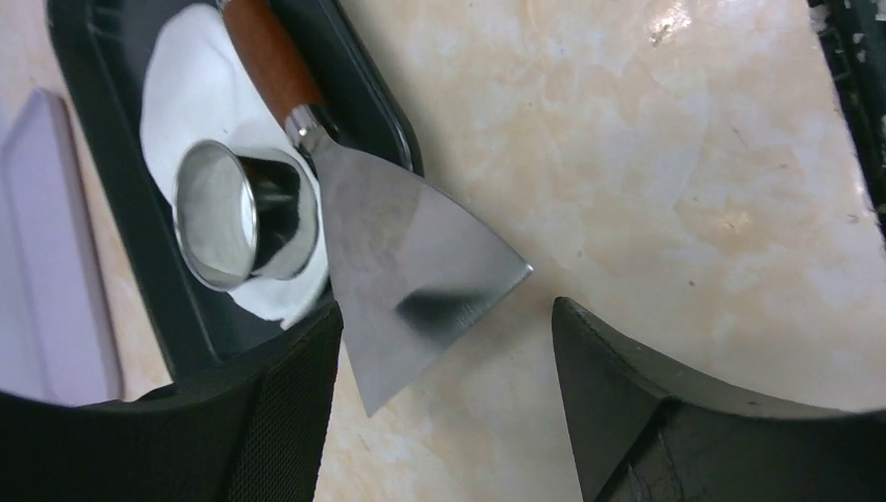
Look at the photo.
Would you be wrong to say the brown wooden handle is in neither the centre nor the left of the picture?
yes
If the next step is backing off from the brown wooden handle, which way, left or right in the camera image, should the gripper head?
right
